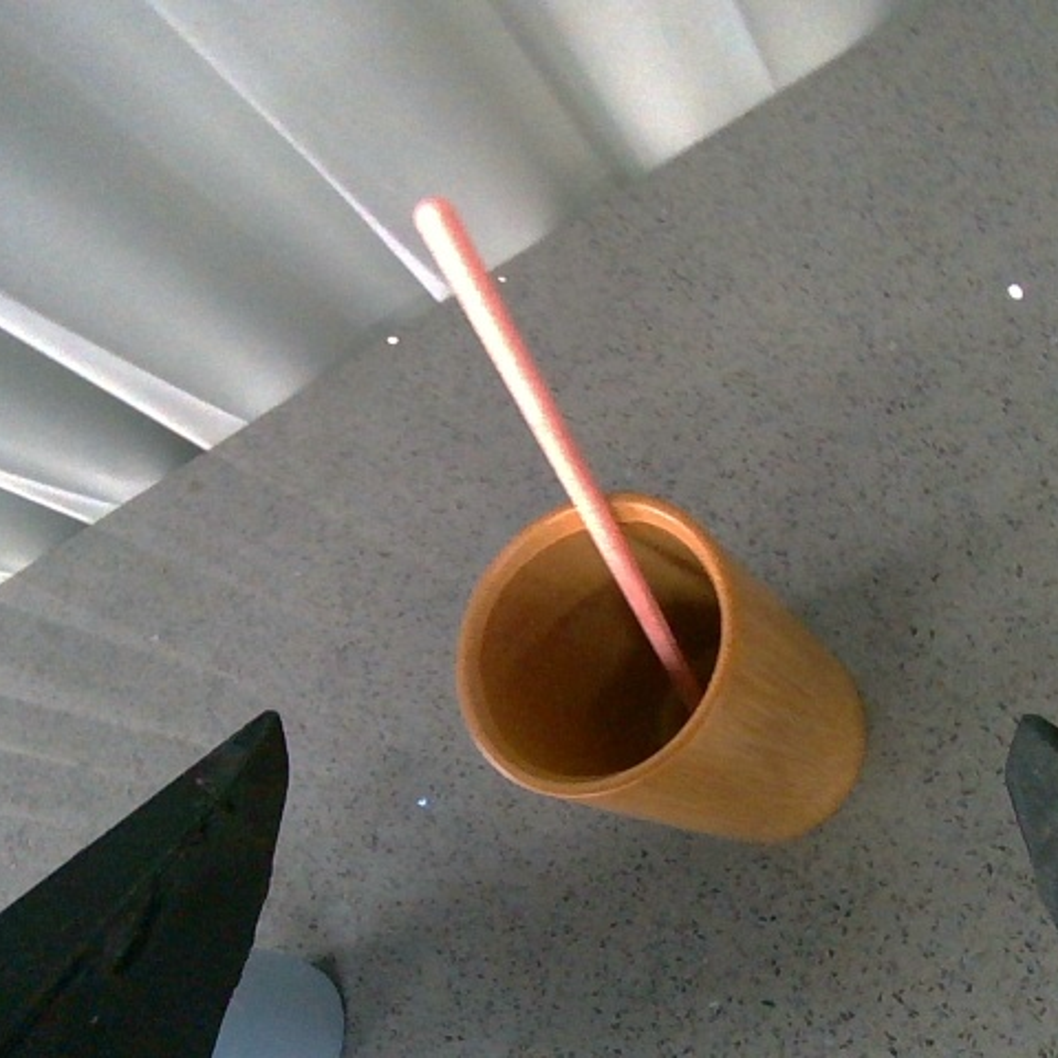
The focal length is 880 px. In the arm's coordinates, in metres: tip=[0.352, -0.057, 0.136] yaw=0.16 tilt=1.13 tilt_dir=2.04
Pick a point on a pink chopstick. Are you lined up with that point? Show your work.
Pink chopstick: pixel (439, 225)
Where the gripper would land if lowered straight down: (973, 929)
Offset right in the picture ≈ -0.048 m
Offset up in the picture ≈ 0.126 m
Picture right, in the arm's axes = (cos(yaw), sin(yaw)) = (cos(0.16), sin(0.16)) = (0.987, 0.159)
Picture up, in the arm's axes = (-sin(yaw), cos(yaw)) = (-0.159, 0.987)
Move = offset right × picture right + offset up × picture up = -0.048 × (0.987, 0.159) + 0.126 × (-0.159, 0.987) = (-0.067, 0.117) m
Target = tip + move = (0.352, -0.057) + (-0.067, 0.117) = (0.285, 0.060) m
Distance to move = √((-0.067)² + 0.117²) = 0.135 m
Lined up (within 0.02 m)? 0.135 ≥ 0.02, so no
